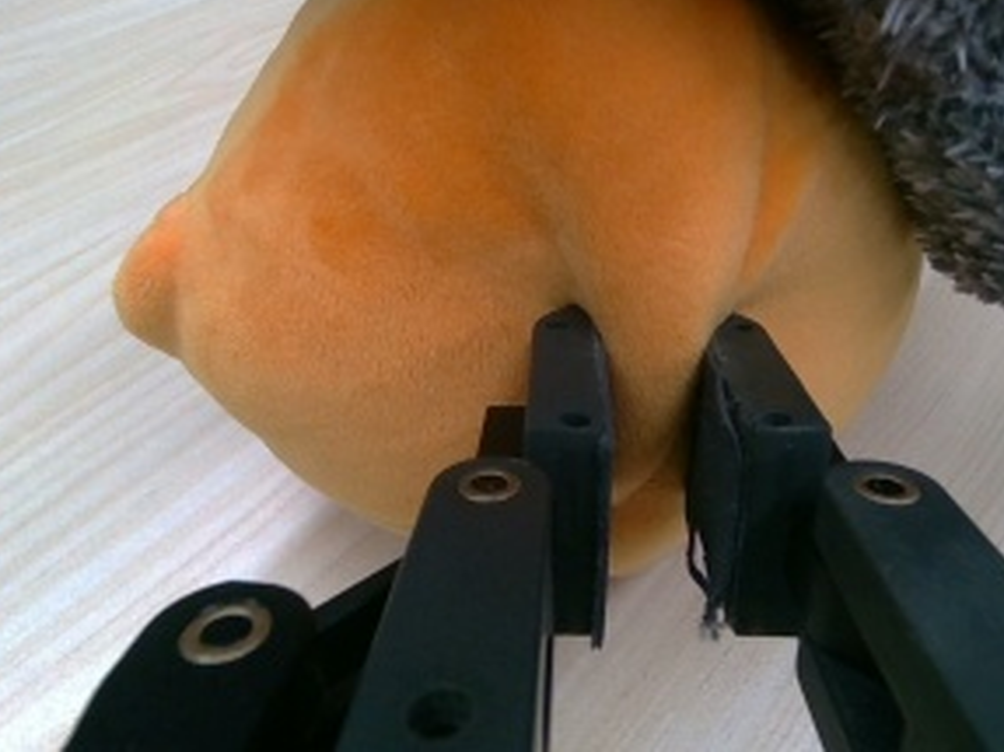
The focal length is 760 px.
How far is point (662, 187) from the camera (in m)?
0.104
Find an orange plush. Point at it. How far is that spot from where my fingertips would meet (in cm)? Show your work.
Where the fingertips would meet: pixel (642, 383), depth: about 11.4 cm
Orange plush: pixel (536, 131), depth: about 10.6 cm
Ahead = object depth - fingertip depth = 10.6 - 11.4 = -0.8 cm
Right of the fingertips: about -1.5 cm
Down from the fingertips: about -3.6 cm
Straight-line distance = sqrt(ahead^2 + right^2 + down^2) = sqrt((-0.8)^2 + (-1.5)^2 + (-3.6)^2) = 4.0 cm
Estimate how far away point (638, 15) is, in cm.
9.3
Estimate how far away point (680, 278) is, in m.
0.090
